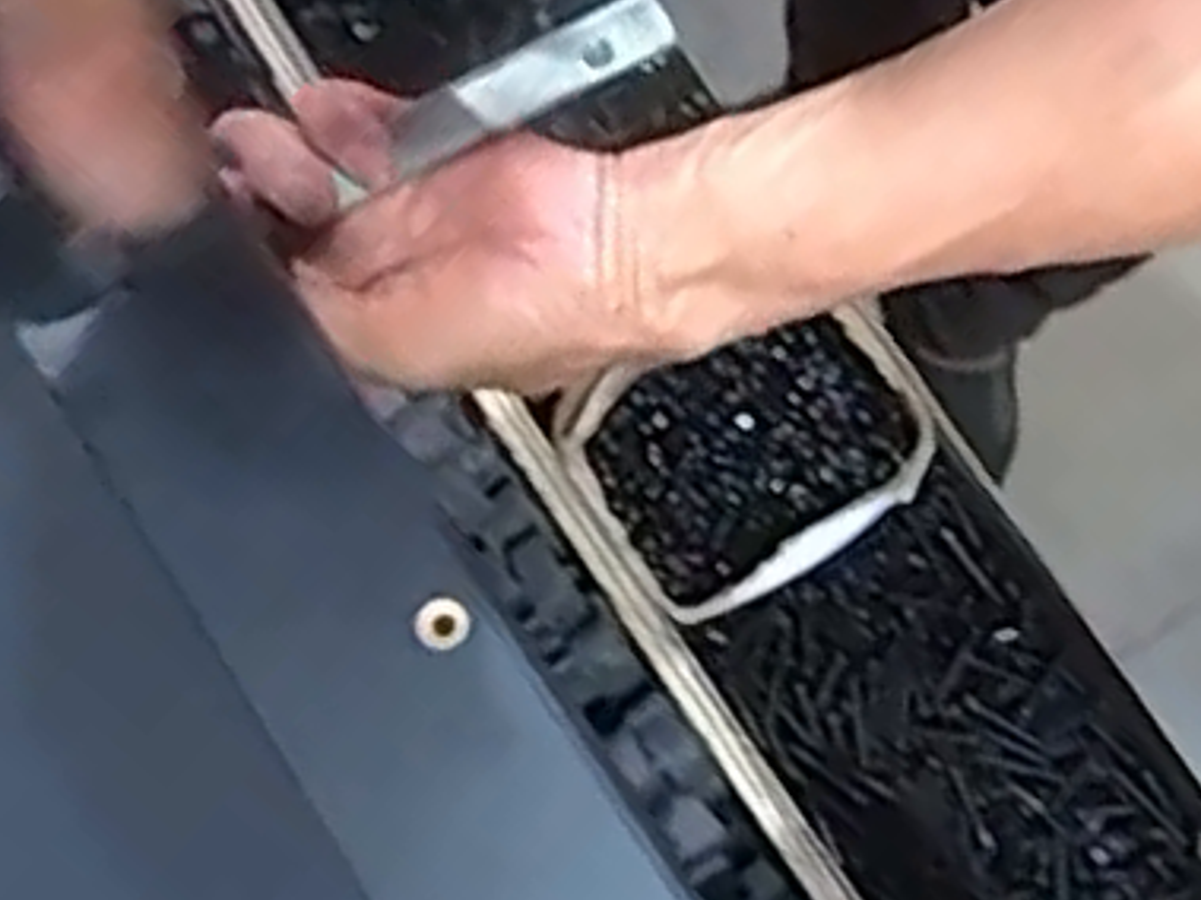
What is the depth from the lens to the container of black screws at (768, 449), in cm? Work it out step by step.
Edges: (604, 530), (914, 373)
Physical span across the line of sight ≈ 13.0 cm
Span in the image = √((914 - 604)² + (530 - 373)²) = 347 px
Focal length ≈ 1860 px
Distance = focal length · physical span / span in the image = 1860 · 13.0 / 347 = 69.7 cm
